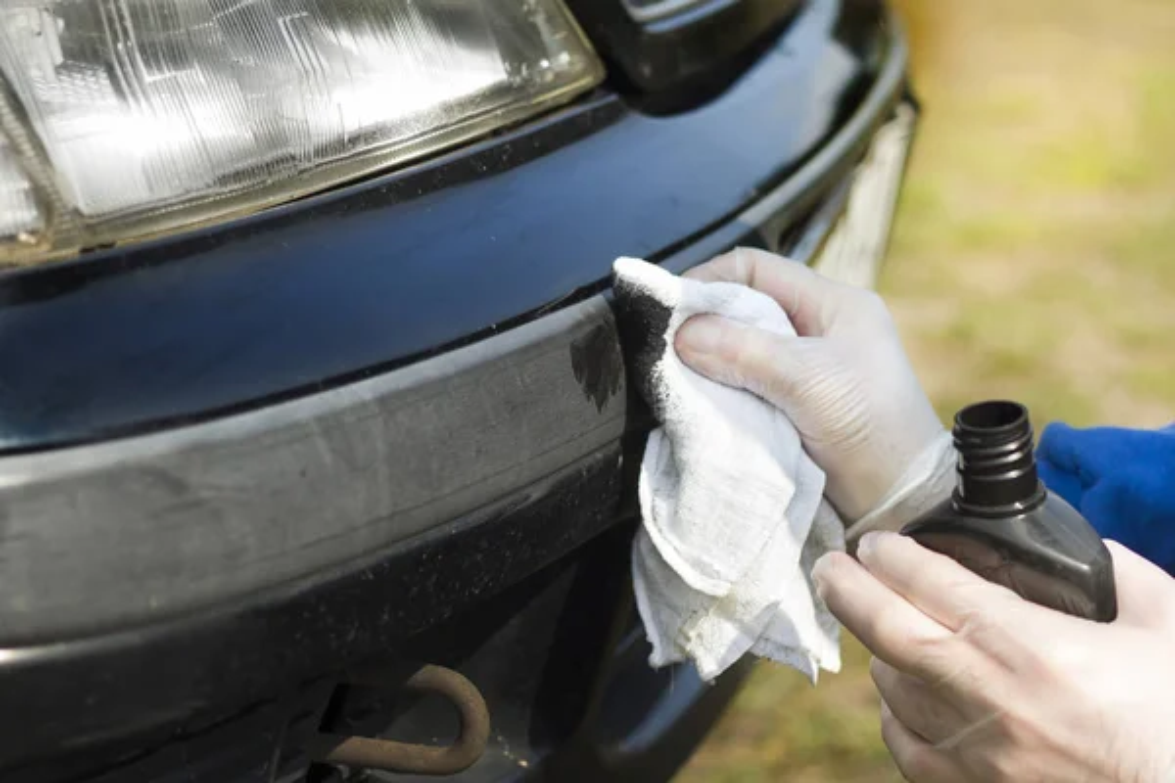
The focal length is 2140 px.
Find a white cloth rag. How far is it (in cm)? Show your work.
Position in the image: (721, 494)
Opposite edges: (670, 275), (760, 654)
Apparent span = sqrt((760 - 670)^2 + (654 - 275)^2) = 390 px
Real span ≈ 17.6 cm
Depth = focal length * real span / apparent span = 2140 * 17.6 / 390 = 96.6 cm
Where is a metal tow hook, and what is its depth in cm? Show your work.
Position in the image: (408, 750)
Opposite edges: (310, 756), (488, 711)
Apparent span = sqrt((488 - 310)^2 + (756 - 711)^2) = 184 px
Real span ≈ 8.5 cm
Depth = focal length * real span / apparent span = 2140 * 8.5 / 184 = 98.9 cm
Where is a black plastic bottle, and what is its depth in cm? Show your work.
Position in the image: (1017, 519)
Opposite edges: (954, 423), (1099, 621)
Apparent span = sqrt((1099 - 954)^2 + (621 - 423)^2) = 245 px
Real span ≈ 10.0 cm
Depth = focal length * real span / apparent span = 2140 * 10.0 / 245 = 87.3 cm
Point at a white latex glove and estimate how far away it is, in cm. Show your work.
Position in the image: (821, 374)
Opposite edges: (713, 261), (907, 466)
Apparent span = sqrt((907 - 713)^2 + (466 - 261)^2) = 282 px
Real span ≈ 13.0 cm
Depth = focal length * real span / apparent span = 2140 * 13.0 / 282 = 98.7 cm
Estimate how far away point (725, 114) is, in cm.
111.6
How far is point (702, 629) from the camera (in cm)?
98.3
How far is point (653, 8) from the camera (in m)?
1.107
